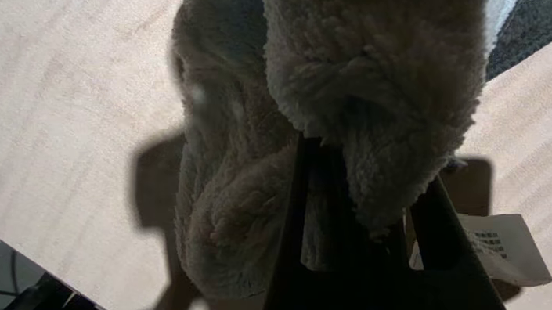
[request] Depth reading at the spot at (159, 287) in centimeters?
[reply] Close to 20.5 centimetres.
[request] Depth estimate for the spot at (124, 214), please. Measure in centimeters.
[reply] Looks like 19.9 centimetres.
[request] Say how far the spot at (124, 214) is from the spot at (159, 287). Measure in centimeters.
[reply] It's about 3.3 centimetres.
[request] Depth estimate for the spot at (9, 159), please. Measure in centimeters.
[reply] Approximately 19.7 centimetres.
